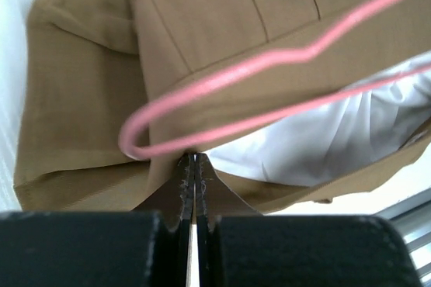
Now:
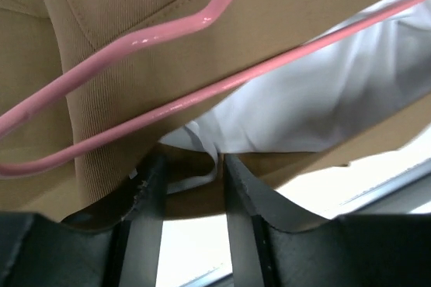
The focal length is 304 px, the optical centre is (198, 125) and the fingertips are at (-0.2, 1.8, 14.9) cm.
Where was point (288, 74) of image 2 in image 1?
[298, 120]
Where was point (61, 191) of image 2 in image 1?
[111, 193]
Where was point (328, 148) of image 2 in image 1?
[319, 184]
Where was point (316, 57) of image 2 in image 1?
[319, 111]
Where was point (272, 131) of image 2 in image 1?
[280, 165]
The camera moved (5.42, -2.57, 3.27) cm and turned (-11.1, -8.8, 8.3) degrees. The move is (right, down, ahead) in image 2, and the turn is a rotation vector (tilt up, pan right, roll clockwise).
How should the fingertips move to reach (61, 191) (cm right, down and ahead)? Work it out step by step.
In image 1: (111, 193)
Lens distortion: small
With the camera's turn undone = (111, 193) rotated by (11.1, 8.8, -8.3) degrees = (167, 140)
Parallax in x = 167 - 61 = 106 px
Pixels from centre = 167 - 198 = -31 px
Depth = (focal length · move right - pixels from centre · move ahead) / parallax = (304 · 5.42 - (-31) · 3.27) / 106 = (1647.68 - (-101.37)) / 106 = 1749.05 / 106 = 16.5 cm
Right of the camera = (x - centre x) · depth / focal length = (61 - 198) · 16.5 / 304 = -7.4 cm
Down from the camera = (y - centre y) · depth / focal length = (191 - 125) · 16.5 / 304 = 3.6 cm
From the fingertips = (right, down, depth) - fingertips = (-7.4, 3.6, 16.5) - (-0.2, 1.8, 14.9) = (-7.2, 1.8, 1.6) cm
If I closed now, would that point be between the fingertips? no
